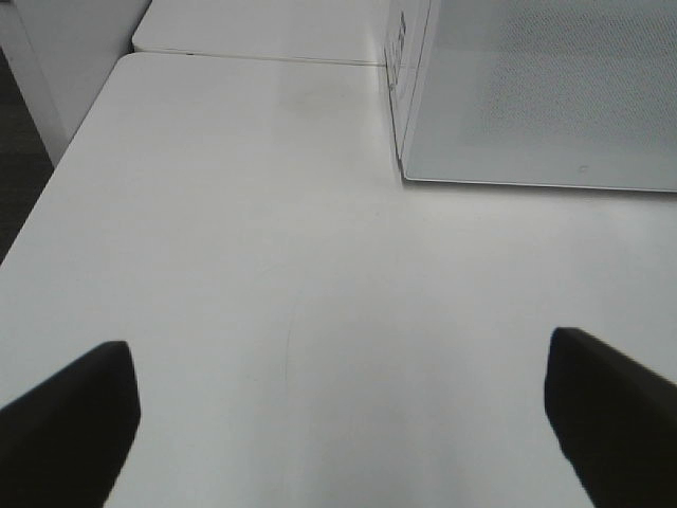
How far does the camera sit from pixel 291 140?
561 millimetres

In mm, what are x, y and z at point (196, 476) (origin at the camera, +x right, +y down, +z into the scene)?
(-87, 153, 327)

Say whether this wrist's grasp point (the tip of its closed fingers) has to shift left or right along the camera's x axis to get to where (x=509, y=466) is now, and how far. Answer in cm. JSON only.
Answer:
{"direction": "right", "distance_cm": 11.2}

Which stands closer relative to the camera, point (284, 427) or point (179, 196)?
point (284, 427)

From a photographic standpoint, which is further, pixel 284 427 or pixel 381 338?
pixel 381 338

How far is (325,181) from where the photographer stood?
0.520 meters

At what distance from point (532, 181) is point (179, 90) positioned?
405mm

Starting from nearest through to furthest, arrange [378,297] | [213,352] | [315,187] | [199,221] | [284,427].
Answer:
[284,427] < [213,352] < [378,297] < [199,221] < [315,187]

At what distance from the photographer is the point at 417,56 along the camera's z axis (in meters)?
0.442

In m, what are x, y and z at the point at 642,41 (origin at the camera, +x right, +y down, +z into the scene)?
(0.236, -0.146, 0.407)

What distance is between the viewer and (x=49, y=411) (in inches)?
3.46

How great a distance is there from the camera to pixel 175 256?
445mm

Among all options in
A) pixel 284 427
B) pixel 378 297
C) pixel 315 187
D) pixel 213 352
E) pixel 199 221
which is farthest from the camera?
pixel 315 187

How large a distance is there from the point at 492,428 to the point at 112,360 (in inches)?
12.29

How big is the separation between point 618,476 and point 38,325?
405mm

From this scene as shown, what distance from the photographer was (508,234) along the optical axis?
48.2cm

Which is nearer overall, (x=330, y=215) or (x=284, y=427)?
(x=284, y=427)

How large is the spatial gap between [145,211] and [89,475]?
40.5cm

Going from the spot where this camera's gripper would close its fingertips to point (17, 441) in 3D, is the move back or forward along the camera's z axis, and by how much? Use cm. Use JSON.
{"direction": "back", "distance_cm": 4.2}

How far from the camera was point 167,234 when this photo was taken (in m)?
0.461

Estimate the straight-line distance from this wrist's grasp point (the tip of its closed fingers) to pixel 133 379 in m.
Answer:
0.045

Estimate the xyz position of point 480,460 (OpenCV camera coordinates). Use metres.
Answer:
(0.094, 0.150, 0.343)

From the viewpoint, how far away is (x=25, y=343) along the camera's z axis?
38.2cm

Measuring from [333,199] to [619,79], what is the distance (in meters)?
0.262

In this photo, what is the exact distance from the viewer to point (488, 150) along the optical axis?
18.94 inches

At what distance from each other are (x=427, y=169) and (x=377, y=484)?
28.0 cm

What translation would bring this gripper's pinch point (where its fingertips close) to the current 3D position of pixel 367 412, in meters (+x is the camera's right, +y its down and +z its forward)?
(0.021, 0.093, 0.240)
